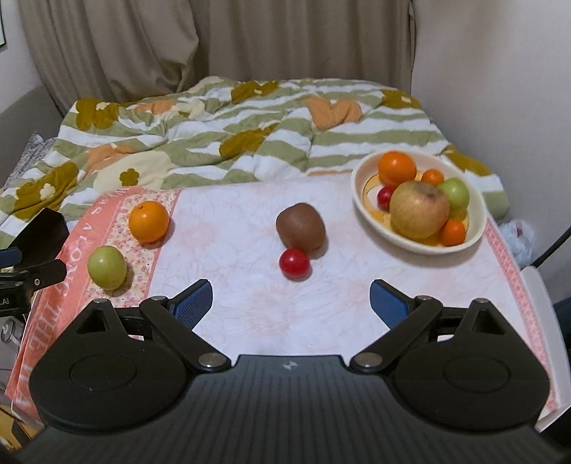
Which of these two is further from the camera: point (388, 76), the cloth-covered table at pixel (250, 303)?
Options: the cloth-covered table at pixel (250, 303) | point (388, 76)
point (388, 76)
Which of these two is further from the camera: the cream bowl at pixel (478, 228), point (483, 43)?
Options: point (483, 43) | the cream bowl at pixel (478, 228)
point (483, 43)
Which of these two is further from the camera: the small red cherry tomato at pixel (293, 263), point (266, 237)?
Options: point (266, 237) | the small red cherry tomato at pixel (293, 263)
point (266, 237)
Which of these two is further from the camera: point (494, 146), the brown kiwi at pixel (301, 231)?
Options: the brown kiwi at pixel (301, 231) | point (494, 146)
point (494, 146)
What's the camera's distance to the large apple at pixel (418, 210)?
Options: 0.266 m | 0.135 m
0.266 m
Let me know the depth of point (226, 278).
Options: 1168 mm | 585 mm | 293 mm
293 mm
